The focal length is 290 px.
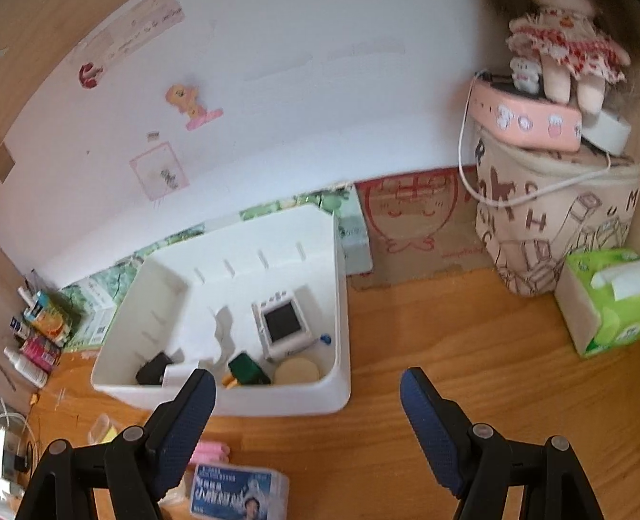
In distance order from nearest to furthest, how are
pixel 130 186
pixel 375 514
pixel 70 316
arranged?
pixel 375 514, pixel 130 186, pixel 70 316

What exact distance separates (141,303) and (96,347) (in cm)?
20.8

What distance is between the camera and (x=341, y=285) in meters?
0.29

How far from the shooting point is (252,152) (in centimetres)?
33.1

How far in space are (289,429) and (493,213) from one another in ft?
1.05

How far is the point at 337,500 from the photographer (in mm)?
190

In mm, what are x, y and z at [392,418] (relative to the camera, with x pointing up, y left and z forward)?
(-143, -69, 236)

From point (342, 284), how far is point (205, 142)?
234 mm

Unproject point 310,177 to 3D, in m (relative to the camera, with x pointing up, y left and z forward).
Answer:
(0.103, 0.011, 0.354)

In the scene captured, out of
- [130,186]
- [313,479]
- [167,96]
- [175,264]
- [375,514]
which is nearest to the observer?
[375,514]

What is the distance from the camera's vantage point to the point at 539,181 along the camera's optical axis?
19.6 cm

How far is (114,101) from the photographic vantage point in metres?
0.26

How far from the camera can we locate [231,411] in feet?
0.84

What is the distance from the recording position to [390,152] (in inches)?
13.03

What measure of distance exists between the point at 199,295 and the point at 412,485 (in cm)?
40.1

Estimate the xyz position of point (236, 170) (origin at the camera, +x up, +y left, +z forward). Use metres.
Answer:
(0.113, 0.102, 0.346)

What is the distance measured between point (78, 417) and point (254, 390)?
418mm

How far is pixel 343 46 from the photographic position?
9.81 inches

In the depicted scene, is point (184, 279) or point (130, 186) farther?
point (184, 279)

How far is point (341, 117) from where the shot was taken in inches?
12.01

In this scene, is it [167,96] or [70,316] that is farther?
[70,316]

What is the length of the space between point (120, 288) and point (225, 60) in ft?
1.51

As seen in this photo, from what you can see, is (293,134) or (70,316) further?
(70,316)
